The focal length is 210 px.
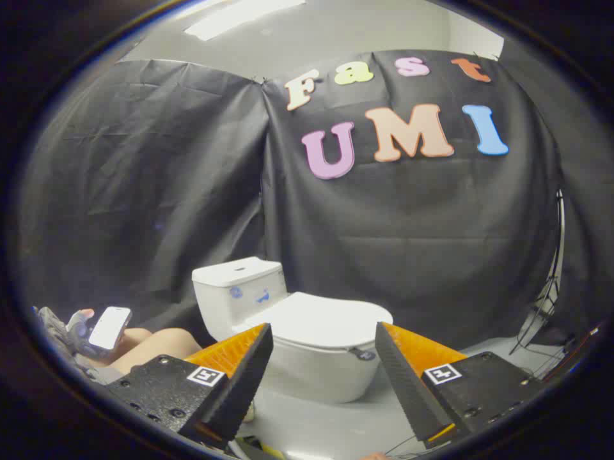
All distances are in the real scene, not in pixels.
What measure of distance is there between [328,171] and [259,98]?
0.96m

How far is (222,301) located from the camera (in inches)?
24.51

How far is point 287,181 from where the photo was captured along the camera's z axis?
3.497 ft

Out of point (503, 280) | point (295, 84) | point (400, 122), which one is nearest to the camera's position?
point (503, 280)

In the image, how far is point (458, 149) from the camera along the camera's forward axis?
61.9 centimetres

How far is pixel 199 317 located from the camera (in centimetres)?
81.1

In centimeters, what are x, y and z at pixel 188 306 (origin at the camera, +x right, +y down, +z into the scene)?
(-57.4, 40.3, 78.9)

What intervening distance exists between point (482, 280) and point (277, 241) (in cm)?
99.8

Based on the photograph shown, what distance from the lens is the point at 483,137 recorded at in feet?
1.76

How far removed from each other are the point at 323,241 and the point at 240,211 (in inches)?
19.30

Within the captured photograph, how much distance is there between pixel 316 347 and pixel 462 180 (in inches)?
33.81

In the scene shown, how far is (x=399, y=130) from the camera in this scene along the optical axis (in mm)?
751

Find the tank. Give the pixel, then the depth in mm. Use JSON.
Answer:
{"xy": [238, 287], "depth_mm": 664}

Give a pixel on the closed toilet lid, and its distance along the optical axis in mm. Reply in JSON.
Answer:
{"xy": [324, 318], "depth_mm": 634}

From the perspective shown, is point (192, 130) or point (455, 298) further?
point (192, 130)

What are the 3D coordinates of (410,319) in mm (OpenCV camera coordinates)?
(443, 453, 742)

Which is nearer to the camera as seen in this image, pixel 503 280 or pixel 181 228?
pixel 503 280

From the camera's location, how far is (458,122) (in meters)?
0.60

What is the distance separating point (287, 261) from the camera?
3.495 feet
